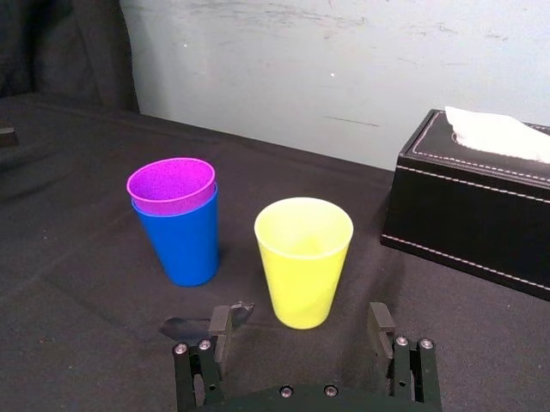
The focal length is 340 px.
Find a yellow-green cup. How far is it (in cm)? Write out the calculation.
Location: (304, 233)
Opposite edges: (277, 316), (312, 198)
Apparent span = √((312 - 277)² + (316 - 198)²) = 123 px
Physical span ≈ 9.0 cm
Depth = focal length · physical span / apparent span = 340 · 9.0 / 123 = 24.9 cm
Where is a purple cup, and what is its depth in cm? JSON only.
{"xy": [168, 186], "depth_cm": 28.1}
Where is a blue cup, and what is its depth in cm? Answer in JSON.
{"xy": [184, 239], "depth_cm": 24.8}
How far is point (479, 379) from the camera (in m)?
0.216
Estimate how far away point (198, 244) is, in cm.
25.7
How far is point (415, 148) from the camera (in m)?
0.278
